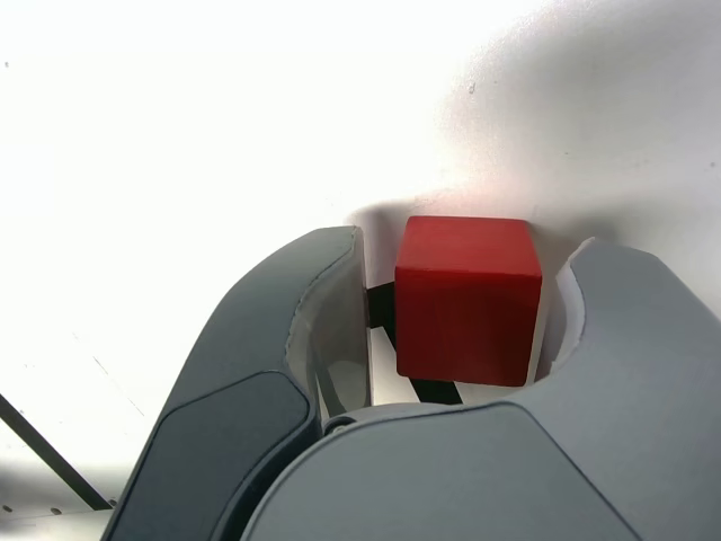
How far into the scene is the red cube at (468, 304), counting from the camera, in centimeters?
12.2
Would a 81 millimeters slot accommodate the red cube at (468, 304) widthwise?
yes
